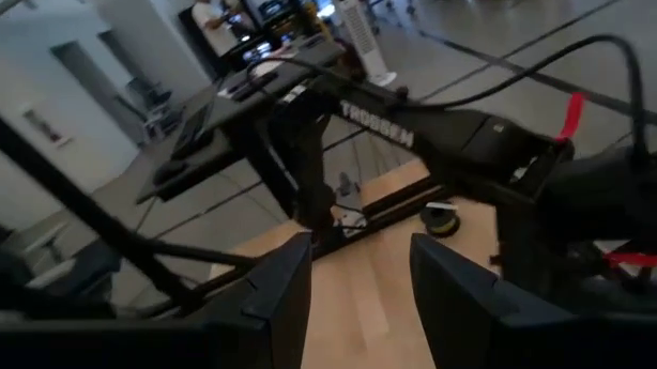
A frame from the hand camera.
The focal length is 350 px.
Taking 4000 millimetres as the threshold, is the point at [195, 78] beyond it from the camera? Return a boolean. True
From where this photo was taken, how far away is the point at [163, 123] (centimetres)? It's roughly 443.9 centimetres from the lens.
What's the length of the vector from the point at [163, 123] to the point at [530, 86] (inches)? Close to 160.7 inches.
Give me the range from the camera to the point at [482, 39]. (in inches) The depth is 125.8 inches.
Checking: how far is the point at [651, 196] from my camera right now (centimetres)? Close to 22.6 centimetres.
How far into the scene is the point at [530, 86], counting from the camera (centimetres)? I'd say 225.9 centimetres.
